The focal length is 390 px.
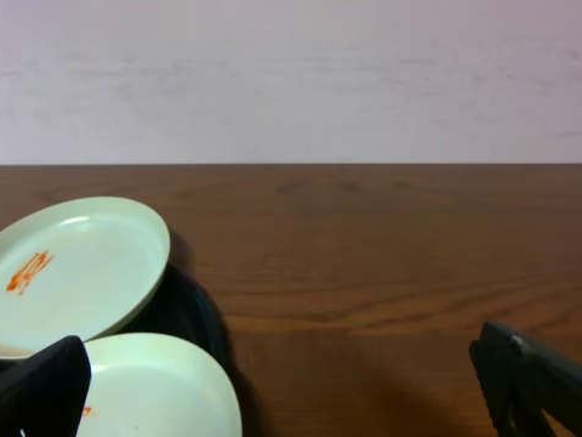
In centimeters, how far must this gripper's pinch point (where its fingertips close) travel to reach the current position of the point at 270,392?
19.9

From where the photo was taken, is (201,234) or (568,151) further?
(568,151)

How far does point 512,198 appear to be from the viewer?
0.533m

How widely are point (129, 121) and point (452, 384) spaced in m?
0.531

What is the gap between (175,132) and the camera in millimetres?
589

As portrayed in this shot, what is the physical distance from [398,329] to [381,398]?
0.224ft

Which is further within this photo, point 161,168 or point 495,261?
point 161,168

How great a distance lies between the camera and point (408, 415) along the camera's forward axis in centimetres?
26.2

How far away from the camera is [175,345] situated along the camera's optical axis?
0.265 metres

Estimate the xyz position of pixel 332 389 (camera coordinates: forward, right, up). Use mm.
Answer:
(278, 29, -120)

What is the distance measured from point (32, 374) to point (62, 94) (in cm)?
59.3

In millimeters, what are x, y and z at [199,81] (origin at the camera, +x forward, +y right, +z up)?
(552, -130, 194)

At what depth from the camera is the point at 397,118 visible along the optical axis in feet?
1.938

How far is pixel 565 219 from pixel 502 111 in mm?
191

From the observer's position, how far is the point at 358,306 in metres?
0.350

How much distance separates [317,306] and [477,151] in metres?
0.424

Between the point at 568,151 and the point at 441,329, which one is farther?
the point at 568,151

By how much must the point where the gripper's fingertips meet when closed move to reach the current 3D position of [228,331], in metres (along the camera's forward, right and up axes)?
(0.226, -0.046, -0.059)

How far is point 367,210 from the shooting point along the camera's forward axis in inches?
19.60

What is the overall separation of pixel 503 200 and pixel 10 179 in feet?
2.288

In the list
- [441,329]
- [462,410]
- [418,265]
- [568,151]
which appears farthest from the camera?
[568,151]

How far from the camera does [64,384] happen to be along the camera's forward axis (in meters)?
0.083

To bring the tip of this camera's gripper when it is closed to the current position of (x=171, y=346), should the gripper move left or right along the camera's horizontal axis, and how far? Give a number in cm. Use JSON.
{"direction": "left", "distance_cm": 7.7}

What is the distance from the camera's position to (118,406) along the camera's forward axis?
24.6cm

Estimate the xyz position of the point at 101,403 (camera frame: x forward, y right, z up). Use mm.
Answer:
(247, -123, -120)

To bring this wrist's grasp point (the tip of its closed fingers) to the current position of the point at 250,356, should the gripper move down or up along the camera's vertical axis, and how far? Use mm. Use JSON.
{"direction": "down", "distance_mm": 71}

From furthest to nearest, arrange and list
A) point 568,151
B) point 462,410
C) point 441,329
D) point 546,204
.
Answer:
point 568,151, point 546,204, point 441,329, point 462,410
